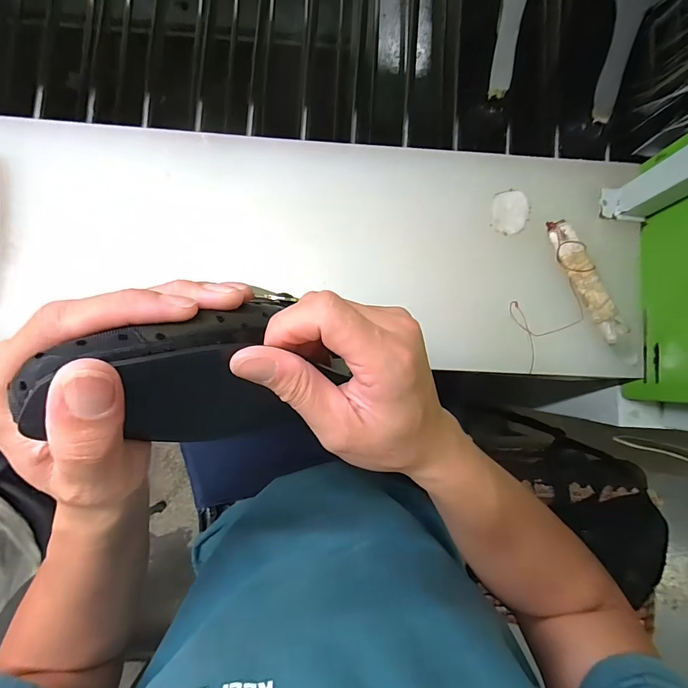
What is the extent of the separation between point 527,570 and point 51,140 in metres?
0.596

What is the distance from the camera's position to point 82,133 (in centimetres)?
39.8

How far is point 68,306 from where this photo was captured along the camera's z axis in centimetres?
15.3

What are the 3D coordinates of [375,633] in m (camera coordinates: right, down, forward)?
(0.019, 0.181, 0.235)

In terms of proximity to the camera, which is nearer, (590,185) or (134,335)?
(134,335)

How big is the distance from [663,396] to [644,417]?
98mm

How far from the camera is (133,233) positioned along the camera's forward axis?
1.340 feet

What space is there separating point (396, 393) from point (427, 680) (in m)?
0.164

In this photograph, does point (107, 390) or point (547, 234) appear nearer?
point (107, 390)

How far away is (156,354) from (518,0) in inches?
21.31

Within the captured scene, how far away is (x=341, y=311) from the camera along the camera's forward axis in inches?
6.91

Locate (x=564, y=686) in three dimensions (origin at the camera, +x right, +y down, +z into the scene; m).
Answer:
(0.155, 0.242, 0.265)

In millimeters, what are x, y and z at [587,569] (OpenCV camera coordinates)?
(190, 176, 294)

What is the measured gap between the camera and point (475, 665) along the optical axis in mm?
213

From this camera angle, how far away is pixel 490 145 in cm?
48.0

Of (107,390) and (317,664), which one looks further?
(317,664)

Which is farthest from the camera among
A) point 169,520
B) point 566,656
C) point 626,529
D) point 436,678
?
point 169,520

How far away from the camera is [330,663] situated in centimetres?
21.9

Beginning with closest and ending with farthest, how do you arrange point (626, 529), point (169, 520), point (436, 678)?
1. point (436, 678)
2. point (626, 529)
3. point (169, 520)

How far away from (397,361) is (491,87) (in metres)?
0.427

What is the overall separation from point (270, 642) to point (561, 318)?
38.2 centimetres

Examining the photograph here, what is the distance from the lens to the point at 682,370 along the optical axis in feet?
1.458

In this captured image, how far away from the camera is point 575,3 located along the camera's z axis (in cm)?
45.9
